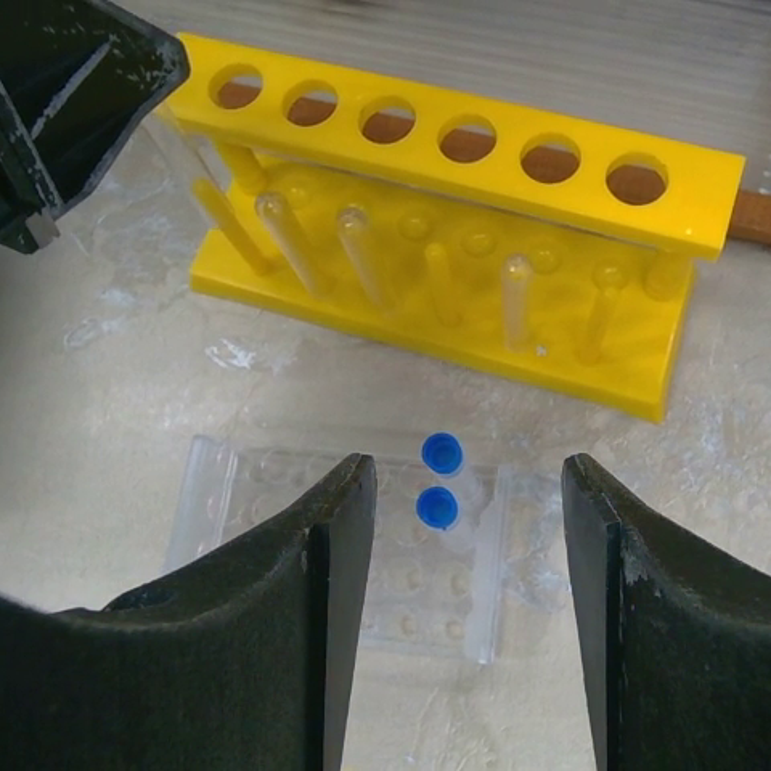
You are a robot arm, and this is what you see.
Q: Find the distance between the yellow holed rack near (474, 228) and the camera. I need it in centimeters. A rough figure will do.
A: The yellow holed rack near (474, 228) appears at a camera distance of 33 cm.
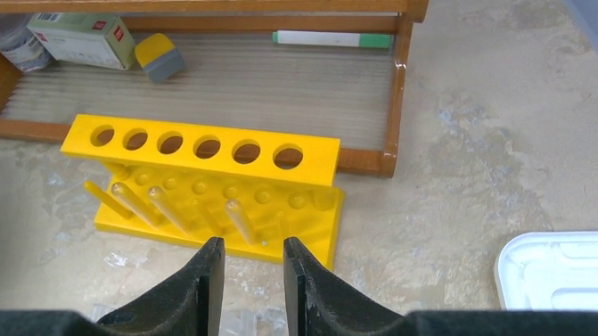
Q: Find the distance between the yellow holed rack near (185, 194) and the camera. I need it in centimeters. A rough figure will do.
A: The yellow holed rack near (185, 194) appears at a camera distance of 37 cm.
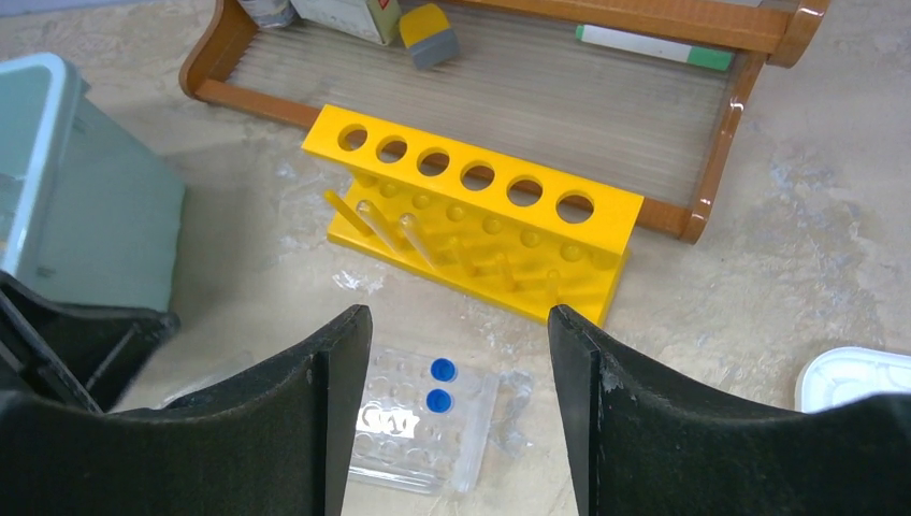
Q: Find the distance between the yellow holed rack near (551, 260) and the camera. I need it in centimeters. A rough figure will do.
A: The yellow holed rack near (551, 260) appears at a camera distance of 34 cm.
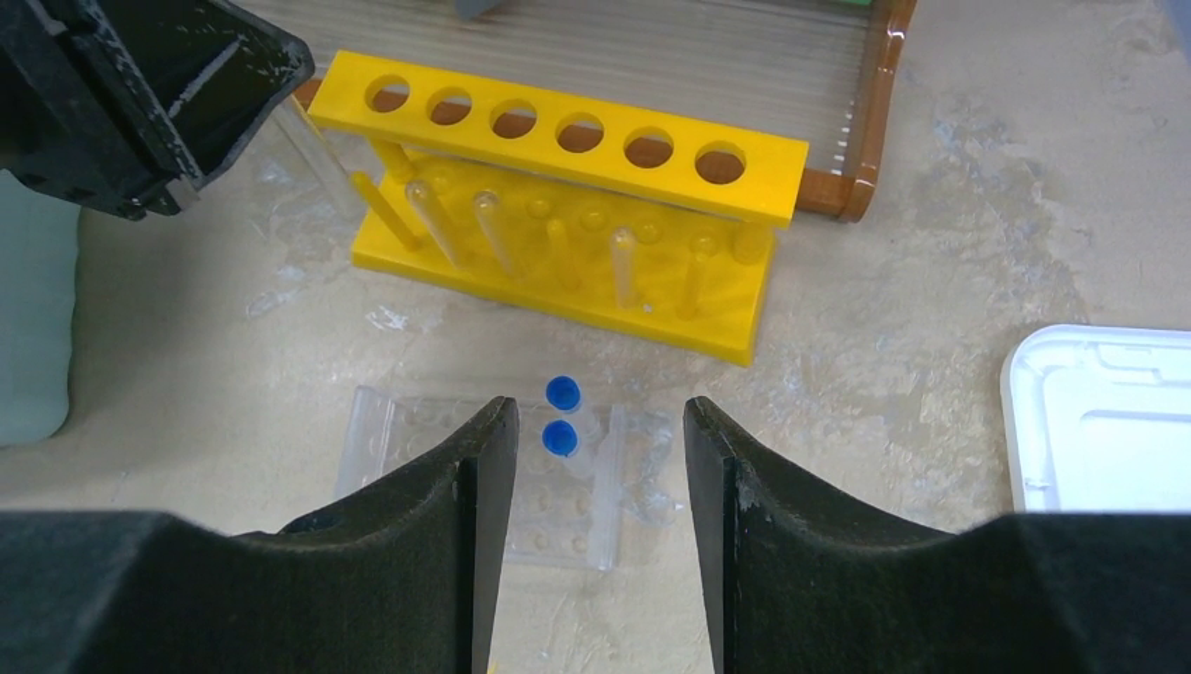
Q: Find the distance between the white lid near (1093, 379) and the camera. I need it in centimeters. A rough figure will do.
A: The white lid near (1093, 379) appears at a camera distance of 30 cm.
